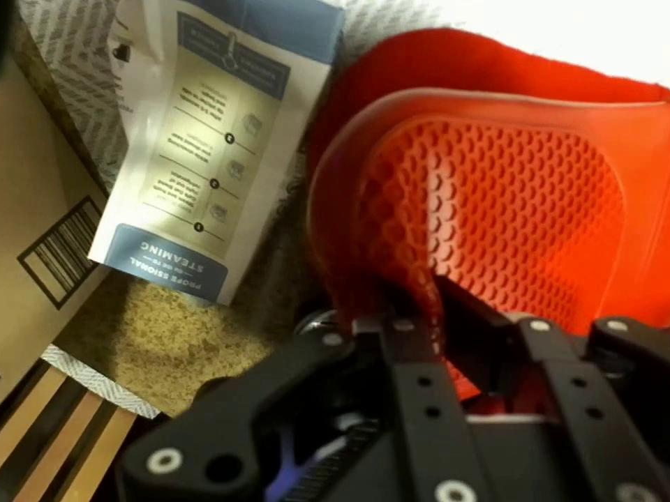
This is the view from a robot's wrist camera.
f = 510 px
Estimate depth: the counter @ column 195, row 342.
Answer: It's about 43.3 cm away.
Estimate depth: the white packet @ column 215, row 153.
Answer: It's about 27.9 cm away.
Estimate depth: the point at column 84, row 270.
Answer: It's about 31.7 cm away.
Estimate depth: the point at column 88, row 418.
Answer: It's about 74.1 cm away.
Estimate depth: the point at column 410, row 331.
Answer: It's about 12.4 cm away.
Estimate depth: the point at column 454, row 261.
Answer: It's about 16.8 cm away.
